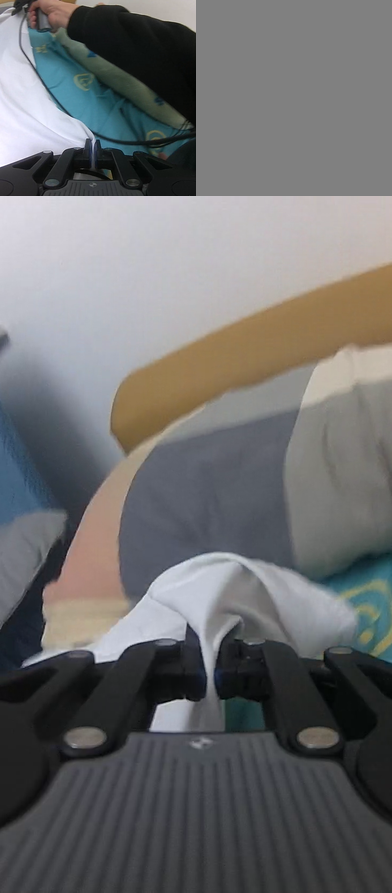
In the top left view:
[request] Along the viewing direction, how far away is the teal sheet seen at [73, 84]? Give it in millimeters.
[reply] 346 mm
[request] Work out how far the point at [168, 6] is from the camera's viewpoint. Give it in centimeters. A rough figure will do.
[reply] 63 cm
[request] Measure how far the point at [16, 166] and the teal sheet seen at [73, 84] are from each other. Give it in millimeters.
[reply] 289 mm
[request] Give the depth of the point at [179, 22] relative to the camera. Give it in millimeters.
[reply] 617 mm
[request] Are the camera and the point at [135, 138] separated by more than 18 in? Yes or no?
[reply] no
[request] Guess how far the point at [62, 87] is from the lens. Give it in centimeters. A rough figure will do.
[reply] 32 cm
